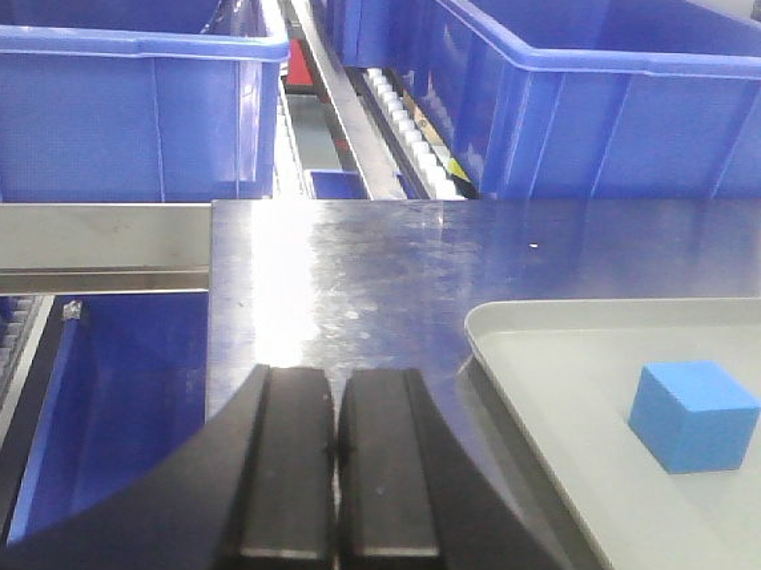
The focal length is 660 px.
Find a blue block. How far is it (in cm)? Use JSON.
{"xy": [693, 415], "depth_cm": 28.0}
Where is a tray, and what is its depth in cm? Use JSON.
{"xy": [548, 367], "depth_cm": 36.9}
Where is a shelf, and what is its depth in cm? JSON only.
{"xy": [57, 239], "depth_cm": 59.8}
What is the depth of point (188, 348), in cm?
121.8
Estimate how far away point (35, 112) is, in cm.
53.3
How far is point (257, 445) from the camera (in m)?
0.092
